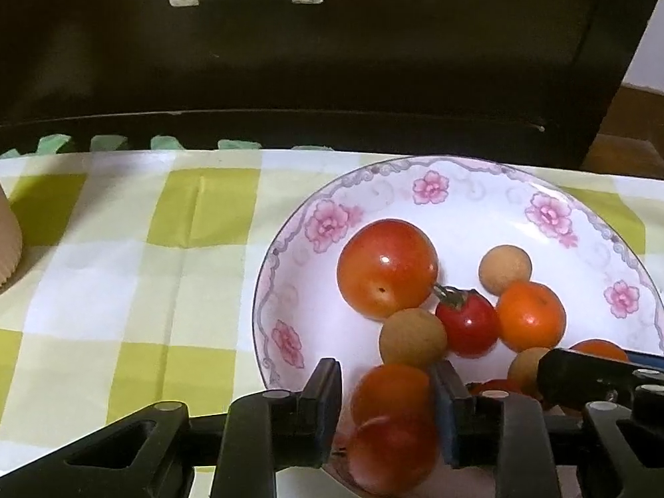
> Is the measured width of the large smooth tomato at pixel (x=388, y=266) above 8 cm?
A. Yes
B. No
B
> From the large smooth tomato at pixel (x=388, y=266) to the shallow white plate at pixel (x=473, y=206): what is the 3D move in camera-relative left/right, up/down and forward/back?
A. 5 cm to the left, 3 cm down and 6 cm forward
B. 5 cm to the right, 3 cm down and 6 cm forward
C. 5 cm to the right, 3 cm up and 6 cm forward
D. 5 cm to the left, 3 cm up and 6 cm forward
C
